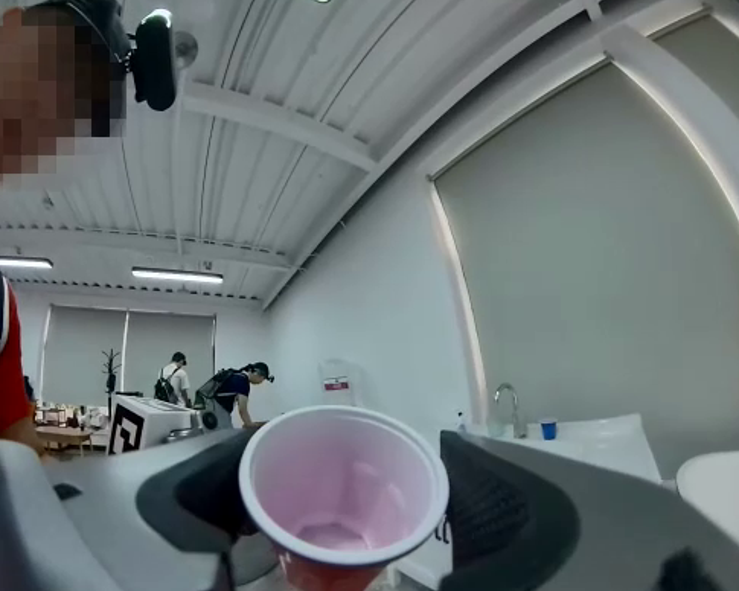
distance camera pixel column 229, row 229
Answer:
About 92.2 inches from the camera.
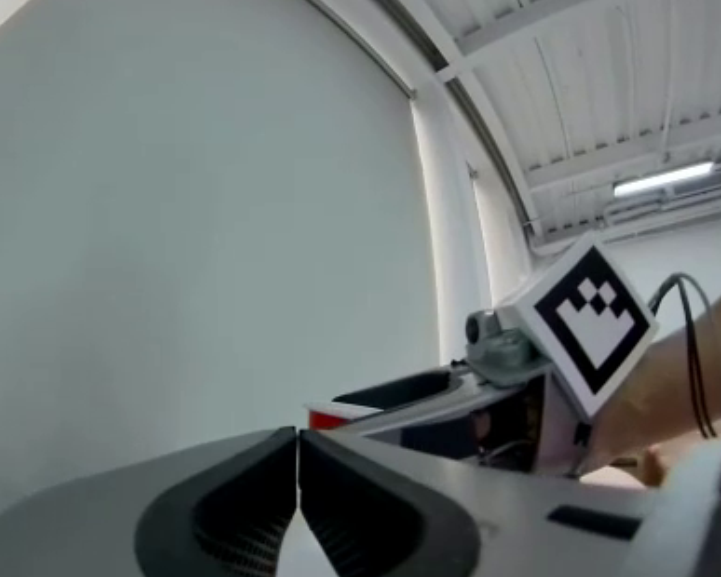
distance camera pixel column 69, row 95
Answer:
About 10.0 inches from the camera.
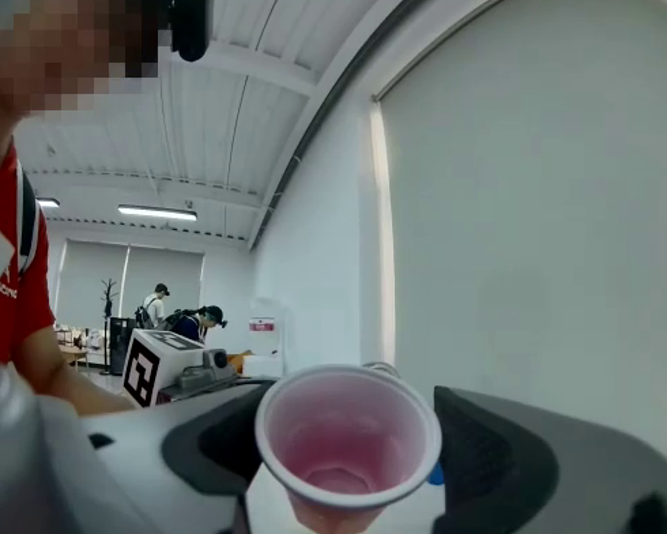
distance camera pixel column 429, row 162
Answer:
About 30.5 inches from the camera.
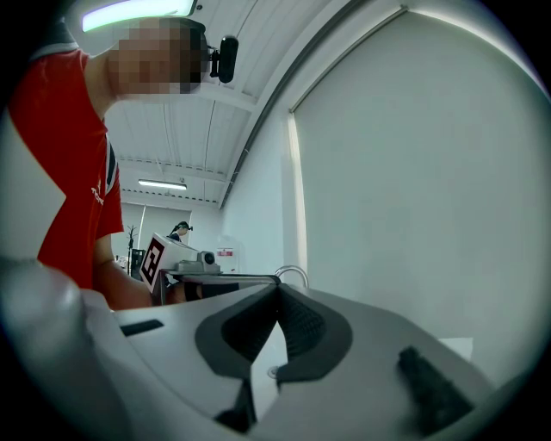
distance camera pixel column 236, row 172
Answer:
About 100.3 inches from the camera.
